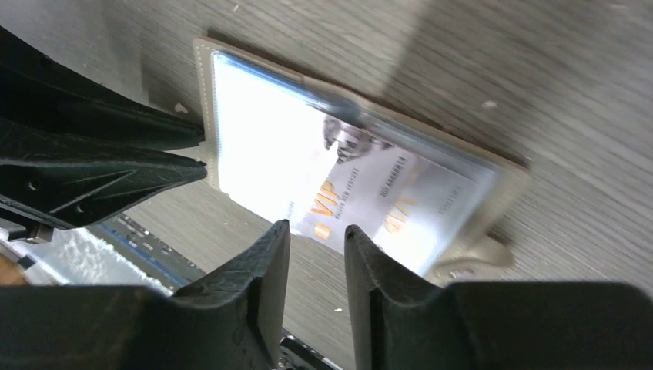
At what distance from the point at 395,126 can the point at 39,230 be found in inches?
7.56

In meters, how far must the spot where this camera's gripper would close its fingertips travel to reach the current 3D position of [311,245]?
0.08

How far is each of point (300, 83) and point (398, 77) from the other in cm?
4.5

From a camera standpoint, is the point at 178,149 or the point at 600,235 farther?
the point at 178,149

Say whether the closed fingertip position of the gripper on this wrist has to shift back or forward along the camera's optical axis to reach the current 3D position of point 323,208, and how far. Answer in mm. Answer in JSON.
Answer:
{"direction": "forward", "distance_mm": 31}

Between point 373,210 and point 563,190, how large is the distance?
3.08 inches

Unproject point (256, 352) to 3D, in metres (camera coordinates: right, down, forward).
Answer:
(-0.014, 0.034, 0.069)

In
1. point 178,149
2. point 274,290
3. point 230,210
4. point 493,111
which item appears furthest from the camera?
point 230,210

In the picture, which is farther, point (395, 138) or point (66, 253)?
point (66, 253)

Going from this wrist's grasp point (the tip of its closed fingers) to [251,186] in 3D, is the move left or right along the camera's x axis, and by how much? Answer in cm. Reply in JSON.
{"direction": "left", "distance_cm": 4.0}

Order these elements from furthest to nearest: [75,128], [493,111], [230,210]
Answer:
[230,210] > [75,128] > [493,111]

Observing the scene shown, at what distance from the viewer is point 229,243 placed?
0.917 ft

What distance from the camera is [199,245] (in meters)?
0.31

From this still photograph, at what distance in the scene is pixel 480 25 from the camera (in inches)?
4.28

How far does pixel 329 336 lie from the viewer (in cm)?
29.7

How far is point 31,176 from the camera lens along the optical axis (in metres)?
0.16

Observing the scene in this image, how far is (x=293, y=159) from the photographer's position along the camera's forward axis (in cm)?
17.0

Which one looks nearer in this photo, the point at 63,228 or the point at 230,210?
the point at 63,228

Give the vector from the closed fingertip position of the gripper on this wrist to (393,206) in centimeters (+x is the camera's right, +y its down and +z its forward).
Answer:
(3.7, -1.0, 1.0)

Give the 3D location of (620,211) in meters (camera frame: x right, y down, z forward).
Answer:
(0.111, 0.008, 0.123)

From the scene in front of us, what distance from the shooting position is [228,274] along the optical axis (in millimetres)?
87

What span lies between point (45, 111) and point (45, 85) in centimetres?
1.7

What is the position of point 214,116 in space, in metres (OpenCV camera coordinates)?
(-0.059, -0.040, 0.181)

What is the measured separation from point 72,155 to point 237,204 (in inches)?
4.17

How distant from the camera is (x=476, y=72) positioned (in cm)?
11.8

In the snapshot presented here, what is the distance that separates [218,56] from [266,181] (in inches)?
2.72

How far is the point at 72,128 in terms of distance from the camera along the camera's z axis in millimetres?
177
